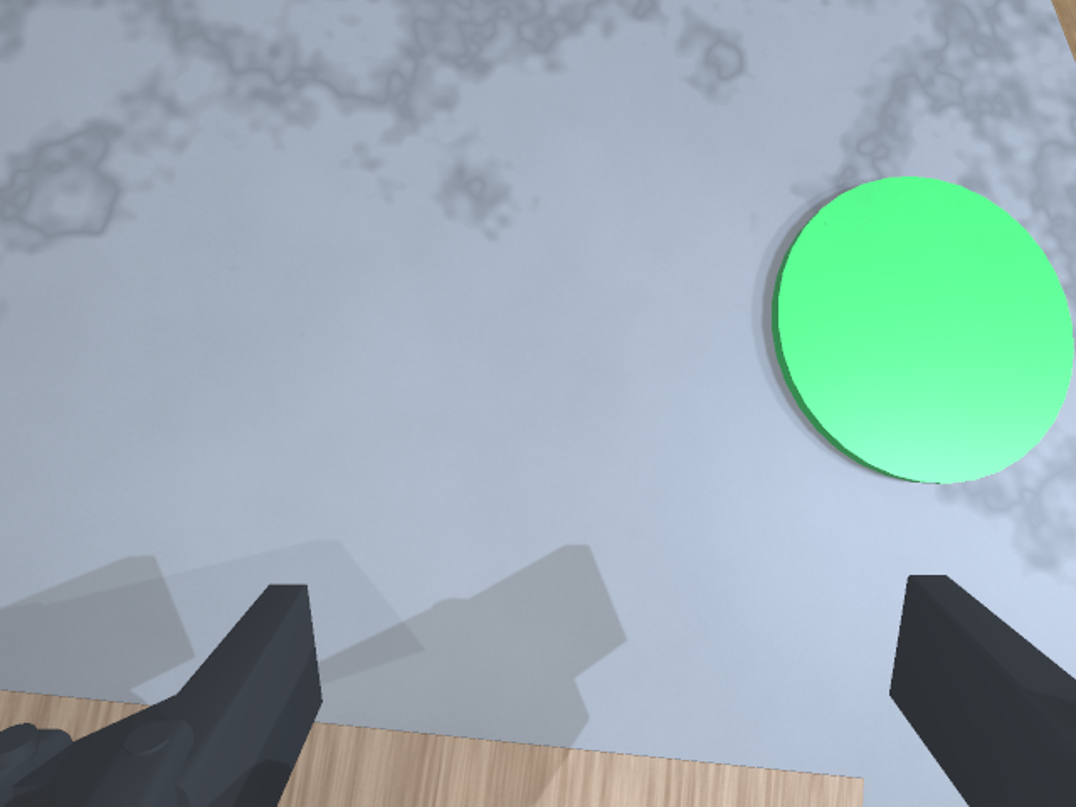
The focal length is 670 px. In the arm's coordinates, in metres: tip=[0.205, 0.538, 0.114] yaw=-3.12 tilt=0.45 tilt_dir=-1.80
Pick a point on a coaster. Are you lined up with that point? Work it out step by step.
Coaster: pixel (922, 330)
Where the gripper would land: (561, 597)
Gap right in the picture ≈ 0.099 m
Gap up in the picture ≈ 0.067 m
Picture right, in the arm's axes = (cos(yaw), sin(yaw)) = (cos(-3.12), sin(-3.12)) = (-1.000, -0.022)
Picture up, in the arm's axes = (-sin(yaw), cos(yaw)) = (0.022, -1.000)
Move = gap right × picture right + gap up × picture up = 0.099 × (-1.000, -0.022) + 0.067 × (0.022, -1.000) = (-0.098, -0.069) m
New position = tip + move = (0.205, 0.538) + (-0.098, -0.069) = (0.107, 0.469) m
Length of the move = √((-0.098)² + (-0.069)²) = 0.120 m
Lined up (within 0.02 m)? 0.120 ≥ 0.02, so no
